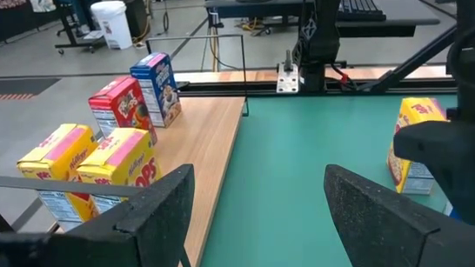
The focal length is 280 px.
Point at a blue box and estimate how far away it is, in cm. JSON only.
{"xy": [151, 70], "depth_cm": 47.7}
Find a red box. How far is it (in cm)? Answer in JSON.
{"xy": [117, 103], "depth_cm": 40.0}
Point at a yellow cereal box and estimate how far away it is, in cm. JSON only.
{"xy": [51, 162], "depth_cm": 28.0}
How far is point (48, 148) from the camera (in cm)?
29.5
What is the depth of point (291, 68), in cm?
76.0
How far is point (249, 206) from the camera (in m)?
0.415
